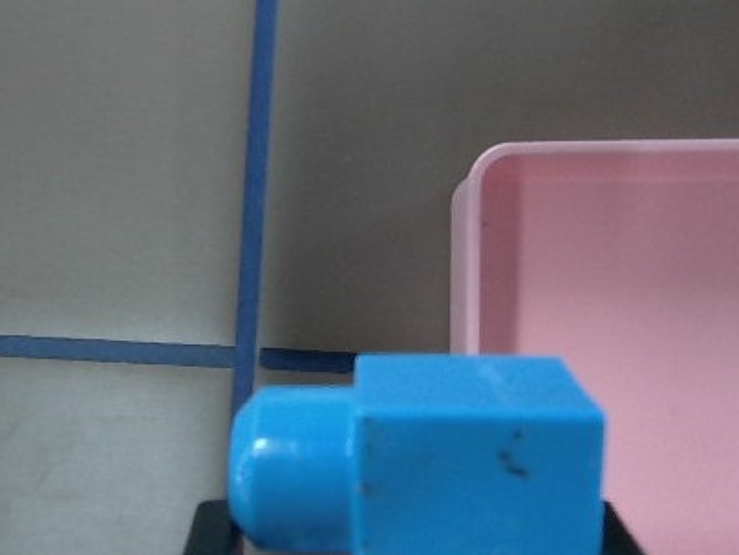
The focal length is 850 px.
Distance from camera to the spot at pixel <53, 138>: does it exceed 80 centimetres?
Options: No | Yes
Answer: No
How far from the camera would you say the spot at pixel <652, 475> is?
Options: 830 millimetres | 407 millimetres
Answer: 407 millimetres
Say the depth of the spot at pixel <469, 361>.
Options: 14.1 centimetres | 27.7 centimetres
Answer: 14.1 centimetres
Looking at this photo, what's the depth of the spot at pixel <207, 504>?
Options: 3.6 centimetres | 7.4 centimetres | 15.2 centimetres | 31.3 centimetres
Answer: 15.2 centimetres
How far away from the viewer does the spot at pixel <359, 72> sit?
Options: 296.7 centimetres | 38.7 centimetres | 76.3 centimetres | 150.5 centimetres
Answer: 38.7 centimetres
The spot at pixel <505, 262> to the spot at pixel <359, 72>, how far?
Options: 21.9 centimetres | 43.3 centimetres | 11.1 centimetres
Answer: 11.1 centimetres
